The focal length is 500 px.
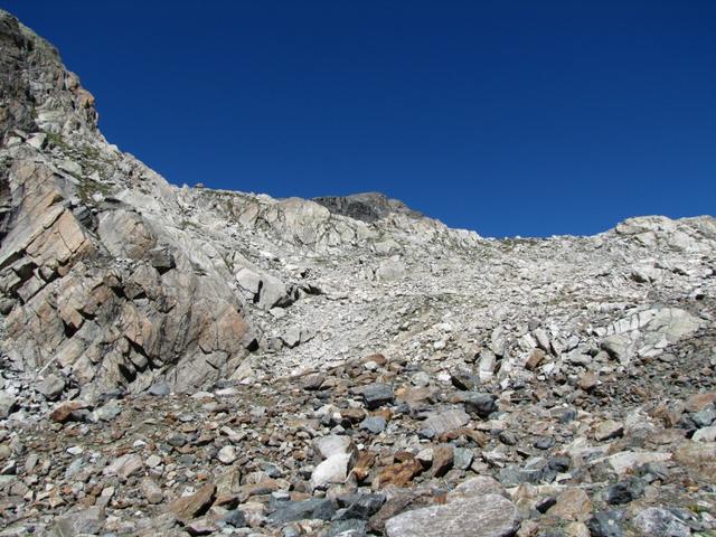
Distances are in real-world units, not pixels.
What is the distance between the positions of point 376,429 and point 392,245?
84.6 feet

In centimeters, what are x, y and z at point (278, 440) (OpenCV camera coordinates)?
(-219, 471, 1358)

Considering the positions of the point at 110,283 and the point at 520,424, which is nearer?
the point at 520,424

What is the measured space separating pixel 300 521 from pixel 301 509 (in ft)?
1.52

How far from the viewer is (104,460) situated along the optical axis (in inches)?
516

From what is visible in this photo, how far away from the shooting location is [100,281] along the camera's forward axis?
21.3 m

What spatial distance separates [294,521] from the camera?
8914mm

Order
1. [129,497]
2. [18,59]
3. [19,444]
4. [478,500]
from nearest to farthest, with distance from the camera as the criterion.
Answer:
[478,500] < [129,497] < [19,444] < [18,59]

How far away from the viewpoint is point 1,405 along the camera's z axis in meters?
17.1

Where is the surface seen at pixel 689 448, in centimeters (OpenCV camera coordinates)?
(615, 333, 918)

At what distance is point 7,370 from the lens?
19.1m

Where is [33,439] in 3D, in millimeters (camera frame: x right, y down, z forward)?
(-9643, 5062, 14688)

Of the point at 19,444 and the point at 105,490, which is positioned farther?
the point at 19,444

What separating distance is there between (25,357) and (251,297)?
422 inches

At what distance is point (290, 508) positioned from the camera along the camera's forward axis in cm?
941

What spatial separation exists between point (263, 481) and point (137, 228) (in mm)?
16315

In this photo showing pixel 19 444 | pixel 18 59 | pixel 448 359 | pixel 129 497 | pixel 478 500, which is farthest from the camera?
pixel 18 59

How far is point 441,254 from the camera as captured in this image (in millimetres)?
38031

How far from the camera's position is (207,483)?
468 inches

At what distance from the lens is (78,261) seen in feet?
71.6

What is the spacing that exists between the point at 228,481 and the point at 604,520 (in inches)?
318

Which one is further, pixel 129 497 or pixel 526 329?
pixel 526 329

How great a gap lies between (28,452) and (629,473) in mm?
15286
